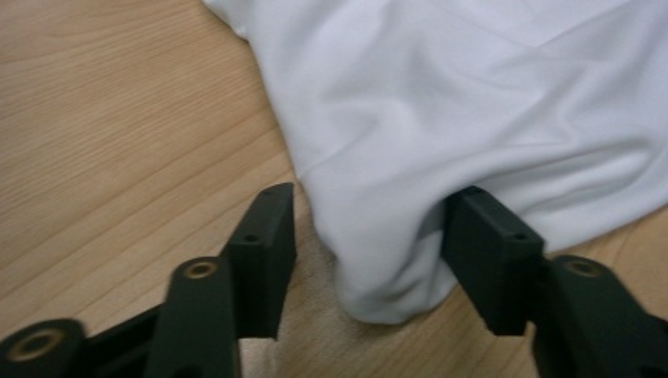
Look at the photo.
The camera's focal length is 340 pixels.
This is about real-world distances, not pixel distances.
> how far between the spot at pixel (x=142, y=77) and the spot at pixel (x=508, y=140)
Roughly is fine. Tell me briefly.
~15 cm
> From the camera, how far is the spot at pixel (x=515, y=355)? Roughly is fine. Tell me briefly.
Its depth is about 10 cm.
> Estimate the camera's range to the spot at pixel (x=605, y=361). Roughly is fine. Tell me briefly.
I'd say 5 cm.
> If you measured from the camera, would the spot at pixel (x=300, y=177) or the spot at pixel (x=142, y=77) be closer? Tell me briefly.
The spot at pixel (x=300, y=177) is closer.
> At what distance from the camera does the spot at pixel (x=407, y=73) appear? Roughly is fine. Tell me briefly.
12 cm from the camera.
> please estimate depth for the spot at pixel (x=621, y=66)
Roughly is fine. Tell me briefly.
The camera is 12 cm from the spot at pixel (x=621, y=66).
